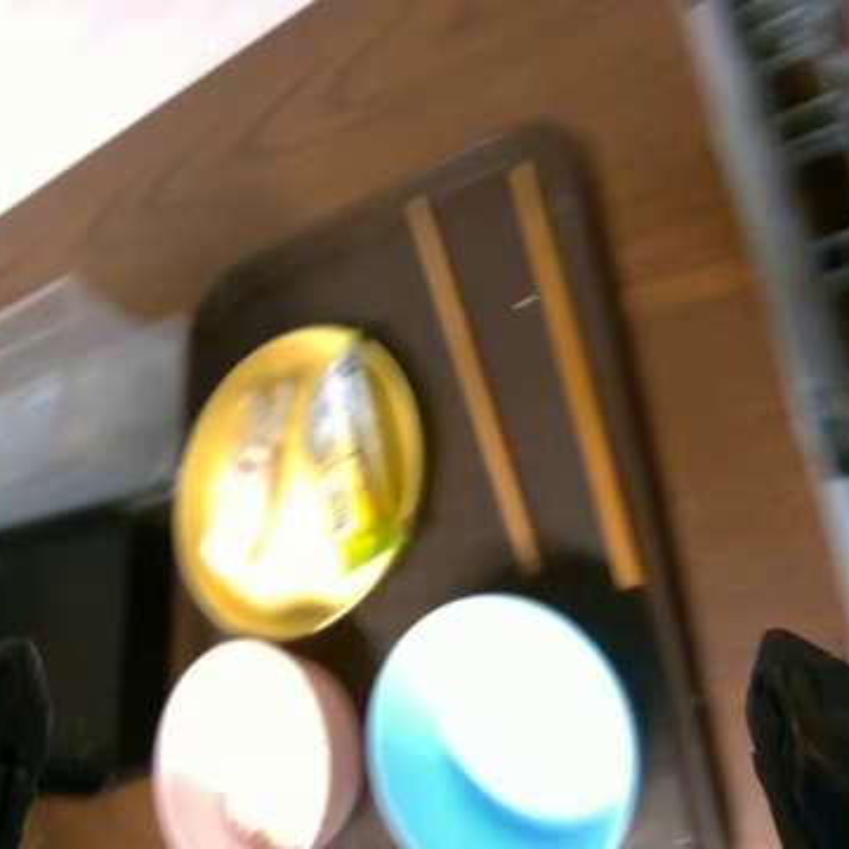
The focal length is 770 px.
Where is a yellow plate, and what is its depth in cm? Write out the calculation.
Location: (281, 616)
Opposite edges: (286, 637), (315, 327)
Size in the image = sqrt((315 - 286)^2 + (637 - 327)^2) = 311 px
Actual size ≈ 18.4 cm
Distance = focal length * actual size / size in the image = 770 * 18.4 / 311 = 45.6 cm
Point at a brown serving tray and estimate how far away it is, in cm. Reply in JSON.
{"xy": [345, 274], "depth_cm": 49.1}
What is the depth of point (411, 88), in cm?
50.4
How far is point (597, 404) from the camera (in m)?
0.37
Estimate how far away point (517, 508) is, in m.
0.38
